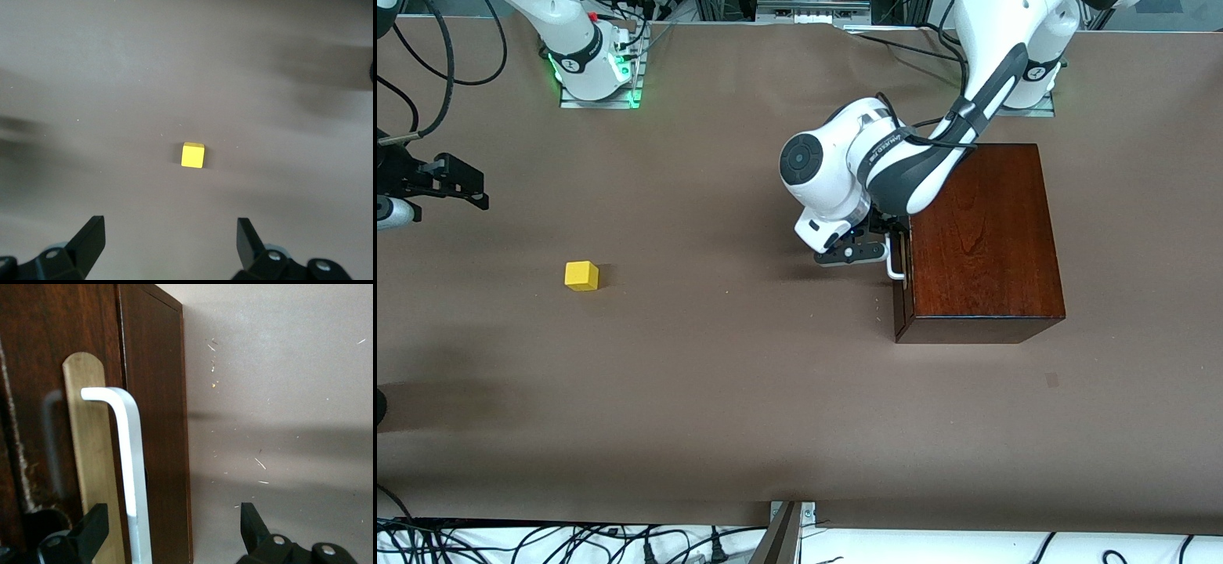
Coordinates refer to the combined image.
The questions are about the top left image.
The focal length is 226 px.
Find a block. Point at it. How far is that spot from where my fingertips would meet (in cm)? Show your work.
Where the fingertips would meet: pixel (173, 223), depth ≈ 16.4 cm
Block: pixel (192, 155), depth ≈ 52.7 cm
Ahead = object depth − fingertip depth = 52.7 − 16.4 = 36.3 cm
Right of the fingertips ≈ 2.2 cm
Down from the fingertips ≈ -2.6 cm
Total distance = √(ahead² + right² + down²) = √(36.3² + 2.2² + (-2.6)²) = 36.5 cm
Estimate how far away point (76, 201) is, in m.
0.622
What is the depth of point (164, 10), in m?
0.515
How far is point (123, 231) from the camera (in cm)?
63.0
